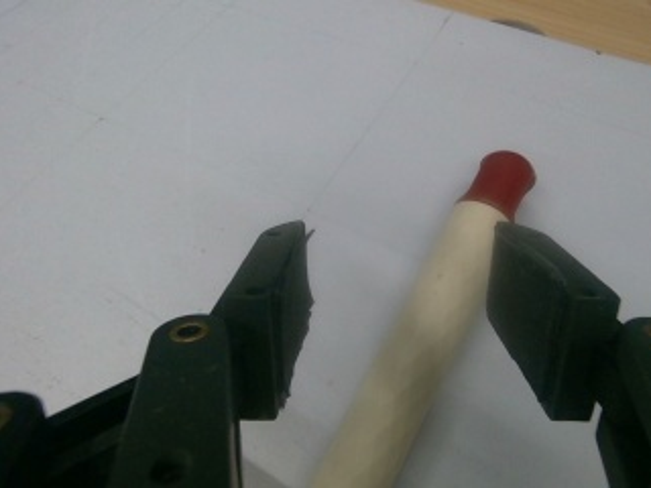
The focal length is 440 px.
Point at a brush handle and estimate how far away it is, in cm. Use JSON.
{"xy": [422, 336], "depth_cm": 13.6}
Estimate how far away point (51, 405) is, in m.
0.15
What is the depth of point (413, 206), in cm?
18.3
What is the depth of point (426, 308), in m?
0.14
